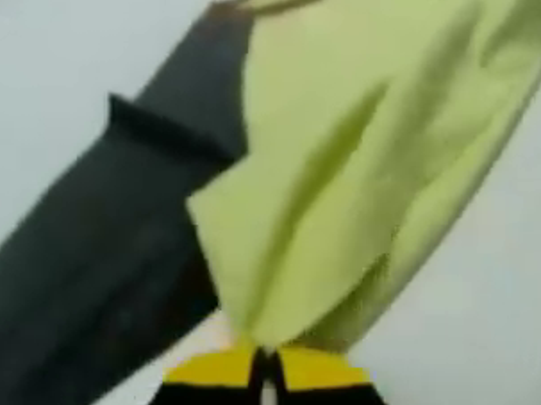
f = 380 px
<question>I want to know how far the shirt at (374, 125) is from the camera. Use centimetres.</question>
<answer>15.8 cm.</answer>
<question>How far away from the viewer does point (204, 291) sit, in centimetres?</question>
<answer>15.6 cm.</answer>
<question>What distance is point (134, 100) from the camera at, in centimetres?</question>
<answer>23.5 cm.</answer>
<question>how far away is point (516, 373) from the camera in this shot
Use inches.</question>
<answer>4.4 in.</answer>
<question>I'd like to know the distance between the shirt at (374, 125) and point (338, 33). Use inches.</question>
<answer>4.6 in.</answer>
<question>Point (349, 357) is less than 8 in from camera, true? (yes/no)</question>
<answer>Yes.</answer>
